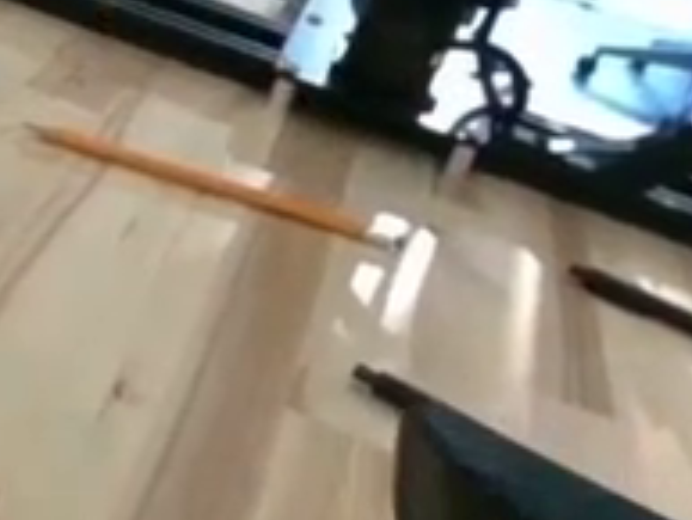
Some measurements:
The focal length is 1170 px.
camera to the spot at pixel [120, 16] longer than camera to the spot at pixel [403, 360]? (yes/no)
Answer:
yes
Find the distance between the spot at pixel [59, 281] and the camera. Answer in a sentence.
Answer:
The camera is separated from the spot at pixel [59, 281] by 44.8cm.
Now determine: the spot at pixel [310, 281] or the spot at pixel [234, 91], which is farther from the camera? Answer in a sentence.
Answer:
Between the spot at pixel [310, 281] and the spot at pixel [234, 91], the greater distance from the camera belongs to the spot at pixel [234, 91].
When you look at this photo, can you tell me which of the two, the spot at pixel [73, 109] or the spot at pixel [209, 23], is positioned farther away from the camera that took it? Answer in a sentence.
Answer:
Ranking the spot at pixel [73, 109] and the spot at pixel [209, 23] by depth, the farther comes out as the spot at pixel [209, 23].
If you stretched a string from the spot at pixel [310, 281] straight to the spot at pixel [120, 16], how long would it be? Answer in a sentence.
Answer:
Taking depth into account, the spot at pixel [310, 281] and the spot at pixel [120, 16] are 25.2cm apart.
